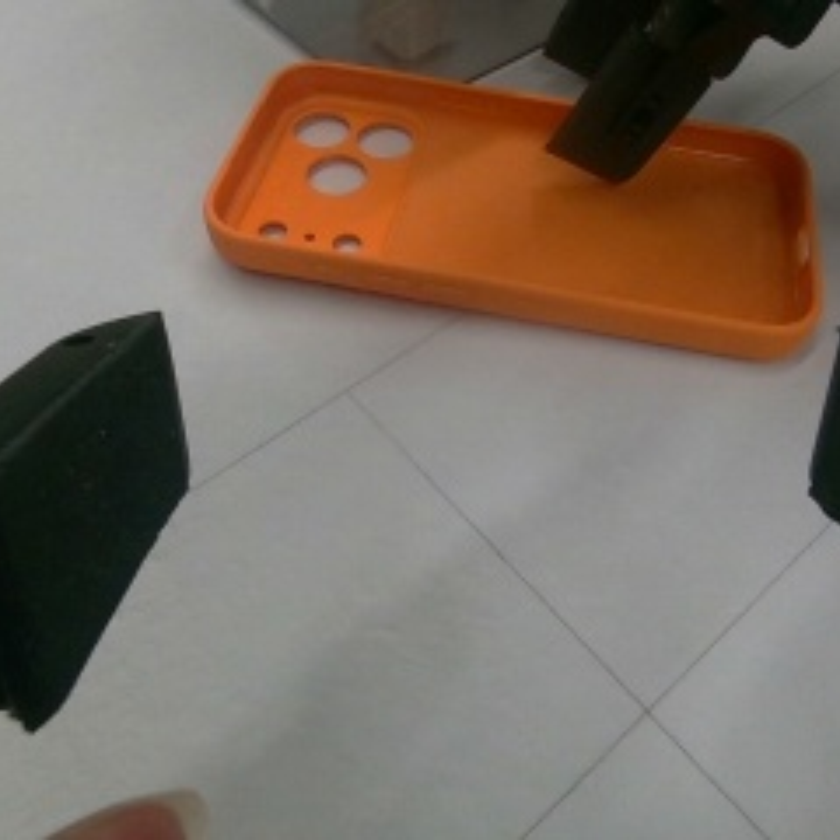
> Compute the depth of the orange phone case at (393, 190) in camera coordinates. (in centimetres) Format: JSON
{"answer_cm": 20.9}
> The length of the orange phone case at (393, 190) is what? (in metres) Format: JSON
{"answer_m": 0.155}
